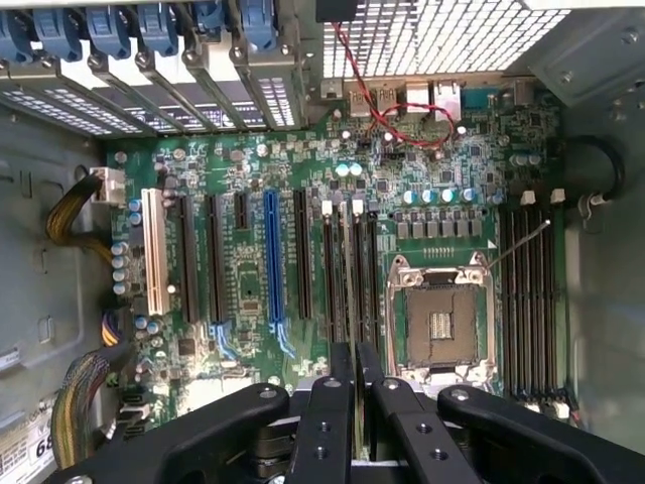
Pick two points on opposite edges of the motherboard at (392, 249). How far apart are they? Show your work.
Physical size ≈ 32.0 cm
Opposite edges: (112, 274), (562, 235)
Size in the image = √((562 − 112)² + (274 − 235)²) = 452 px
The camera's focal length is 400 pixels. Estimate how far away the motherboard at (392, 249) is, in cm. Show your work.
Depth = focal length × physical size / size in the image = 400 × 32.0 / 452 = 28.3 cm
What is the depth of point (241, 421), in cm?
9.2
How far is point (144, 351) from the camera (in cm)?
28.5
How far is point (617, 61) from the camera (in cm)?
18.0
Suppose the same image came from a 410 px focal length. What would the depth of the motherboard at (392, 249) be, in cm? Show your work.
Depth = focal length × physical size / size in the image = 410 × 32.0 / 452 = 29.0 cm
